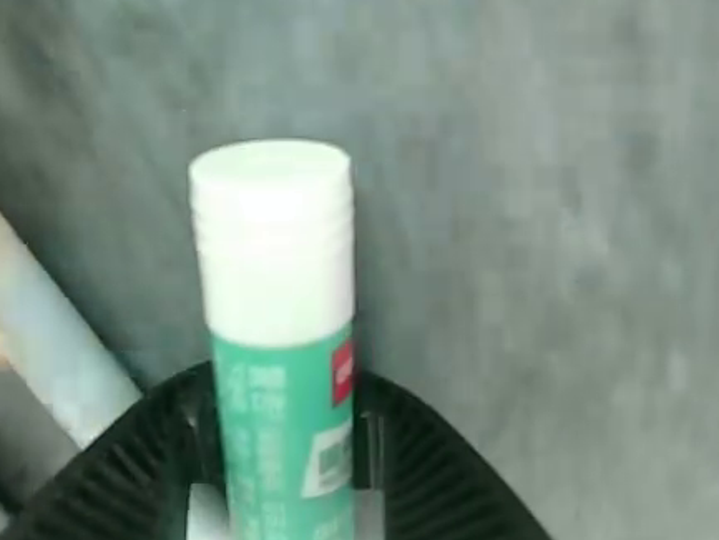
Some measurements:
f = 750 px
Question: What's the z-distance of the green-and-white glue stick @ 273,422 from the camera?
1. 7cm
2. 10cm
Answer: 2.

Question: Depth of the spot at pixel 239,238 from the viewer?
1. 9cm
2. 5cm
Answer: 1.

Question: How far is the spot at pixel 678,132 from me, looking through this camera?
1. 5cm
2. 1cm
3. 3cm
4. 10cm
Answer: 4.

Question: Does the spot at pixel 143,514 appear closer to the camera than the spot at pixel 691,534 in this picture?
1. No
2. Yes
Answer: 2.

